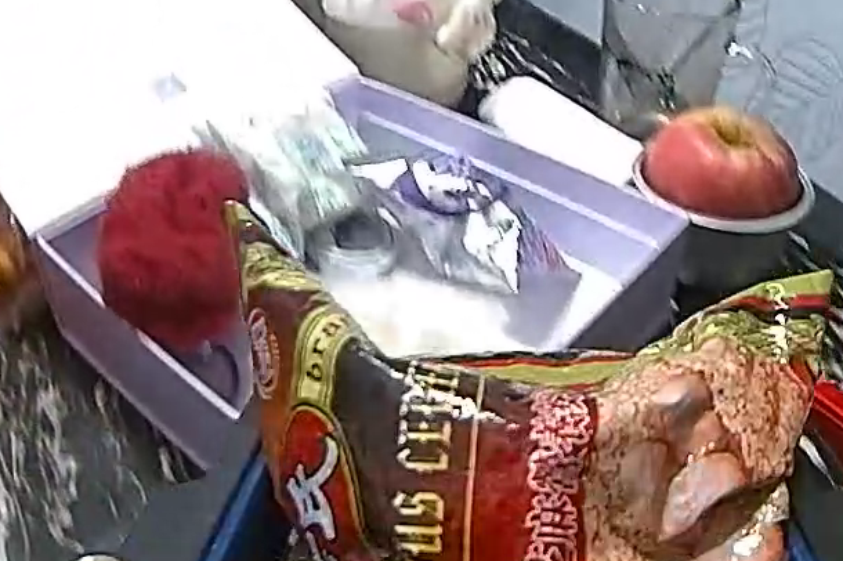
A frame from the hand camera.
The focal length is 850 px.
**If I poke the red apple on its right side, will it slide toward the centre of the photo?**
yes

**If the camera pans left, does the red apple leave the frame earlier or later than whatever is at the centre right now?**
earlier

